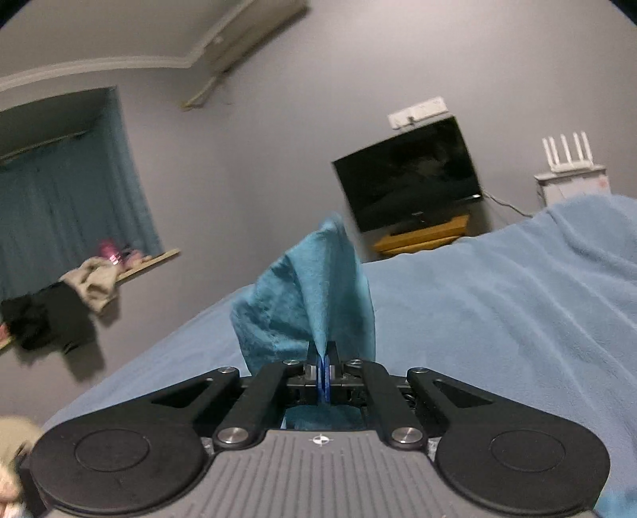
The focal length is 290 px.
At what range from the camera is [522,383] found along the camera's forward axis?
27.9 cm

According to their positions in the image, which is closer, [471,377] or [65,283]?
[471,377]

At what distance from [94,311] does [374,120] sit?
2212mm

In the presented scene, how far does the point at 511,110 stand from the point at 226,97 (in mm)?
2208

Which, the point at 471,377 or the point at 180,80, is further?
the point at 180,80

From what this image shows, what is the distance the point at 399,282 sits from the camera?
724 millimetres

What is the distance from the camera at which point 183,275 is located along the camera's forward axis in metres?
2.162

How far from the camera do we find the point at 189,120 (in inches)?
90.10

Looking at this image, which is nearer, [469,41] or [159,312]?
[469,41]

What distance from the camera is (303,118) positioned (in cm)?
193.4

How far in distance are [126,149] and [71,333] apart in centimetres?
143.2

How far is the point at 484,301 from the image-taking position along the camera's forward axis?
47.8 centimetres

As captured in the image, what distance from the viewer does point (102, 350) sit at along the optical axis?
1628mm

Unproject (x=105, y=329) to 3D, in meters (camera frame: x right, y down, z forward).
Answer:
(-1.471, 0.356, 1.669)

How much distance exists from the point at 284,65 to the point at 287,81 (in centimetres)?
13.9

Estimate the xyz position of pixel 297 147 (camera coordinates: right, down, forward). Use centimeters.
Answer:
(-16.2, -94.4, 204.8)

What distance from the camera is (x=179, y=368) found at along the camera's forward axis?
2.419ft
